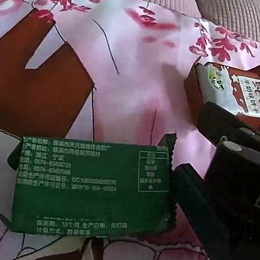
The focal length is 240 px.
[request] how far away is the green snack packet seen at (92, 186) from the camera in this shot
(A) 1.0 cm
(B) 4.5 cm
(C) 9.6 cm
(D) 2.1 cm
[reply] (C) 9.6 cm
[request] does the camera sit more than 10 cm from pixel (246, 213)
(A) Yes
(B) No
[reply] (B) No
[request] How far from the camera would you say pixel (201, 223) is?
(A) 8.7 cm
(B) 5.8 cm
[reply] (A) 8.7 cm
[request] depth of pixel (200, 162)
(A) 50.2 cm
(B) 27.1 cm
(C) 14.6 cm
[reply] (C) 14.6 cm
[request] ok so pixel (0, 23) and pixel (182, 222), which one is further away from the camera in this shot
(A) pixel (0, 23)
(B) pixel (182, 222)
[reply] (A) pixel (0, 23)
[request] What depth would a depth sensor at the camera report for pixel (113, 113)?
(A) 1.6 cm
(B) 6.7 cm
(C) 13.7 cm
(D) 3.3 cm
[reply] (C) 13.7 cm
